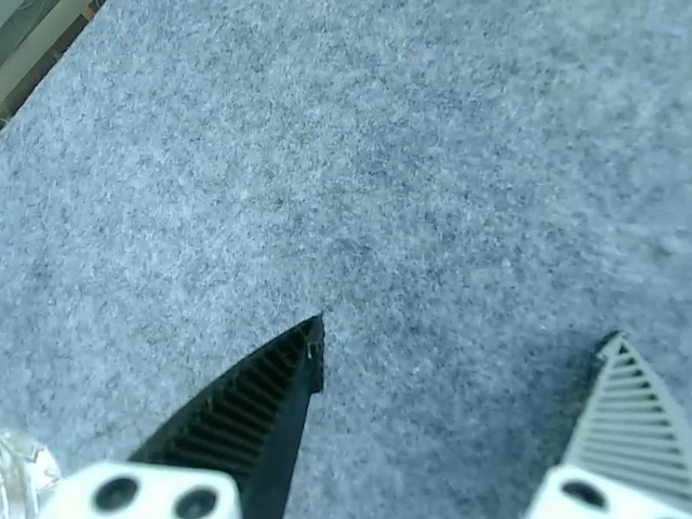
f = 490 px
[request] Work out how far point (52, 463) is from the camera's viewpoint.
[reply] 0.158 m.
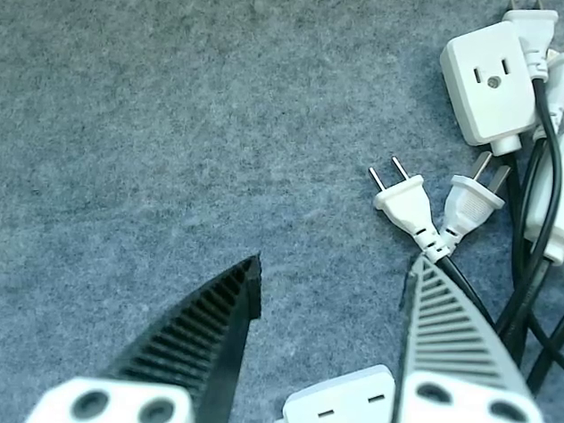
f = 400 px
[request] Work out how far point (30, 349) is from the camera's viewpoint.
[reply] 0.212 m.
